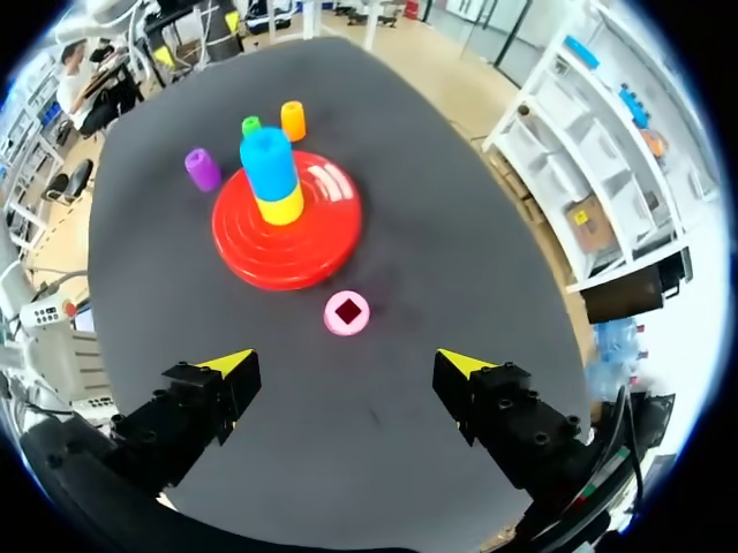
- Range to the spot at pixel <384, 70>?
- 385 millimeters from the camera.
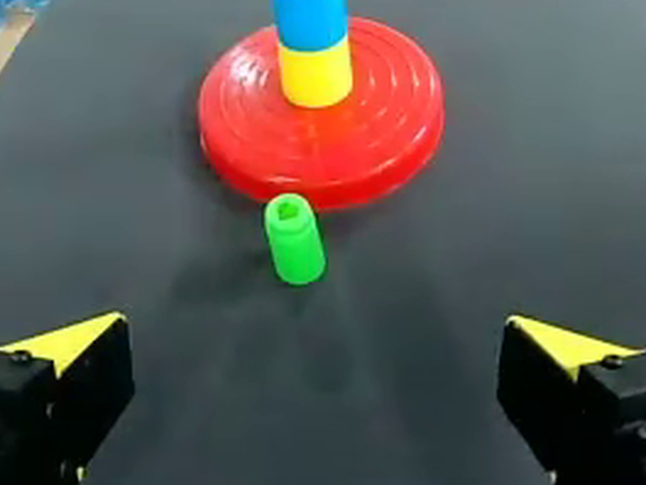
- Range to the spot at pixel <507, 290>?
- 279 millimeters from the camera.
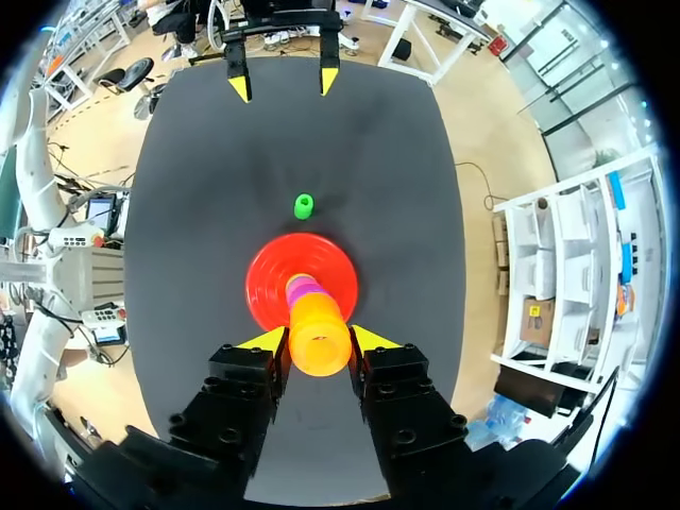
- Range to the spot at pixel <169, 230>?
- 324 millimeters from the camera.
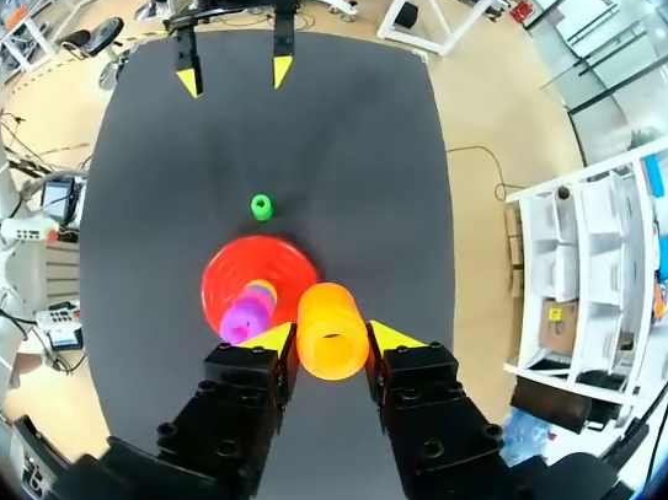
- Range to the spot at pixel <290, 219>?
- 377 millimeters from the camera.
